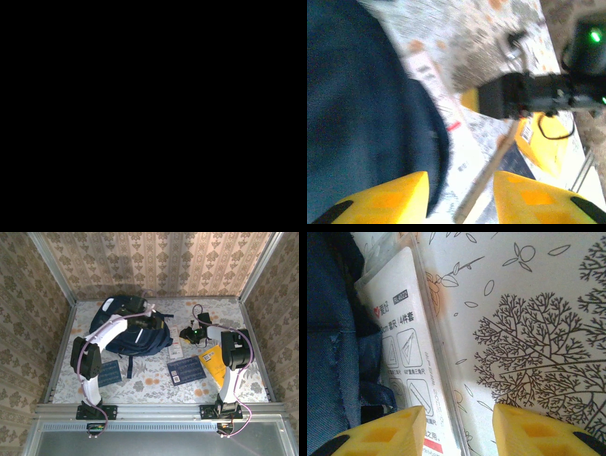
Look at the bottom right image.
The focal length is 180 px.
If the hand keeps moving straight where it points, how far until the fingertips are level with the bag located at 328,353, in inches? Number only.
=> 1.4
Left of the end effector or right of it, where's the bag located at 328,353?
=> left
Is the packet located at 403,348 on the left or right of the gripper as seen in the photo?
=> left
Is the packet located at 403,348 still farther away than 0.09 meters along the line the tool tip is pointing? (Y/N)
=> N
